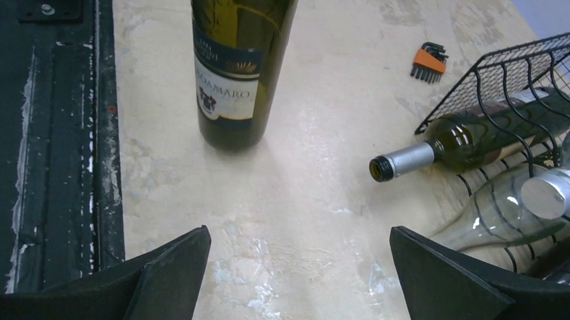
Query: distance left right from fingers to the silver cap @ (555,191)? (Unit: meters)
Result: 0.185 meters right
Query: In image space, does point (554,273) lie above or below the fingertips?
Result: below
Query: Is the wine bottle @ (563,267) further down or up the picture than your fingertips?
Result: down
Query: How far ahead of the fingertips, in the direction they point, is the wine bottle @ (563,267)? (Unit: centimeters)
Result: approximately 7.1 centimeters
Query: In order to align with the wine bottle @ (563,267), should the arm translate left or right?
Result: right
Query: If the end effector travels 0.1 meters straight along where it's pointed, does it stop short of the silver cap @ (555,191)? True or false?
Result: false
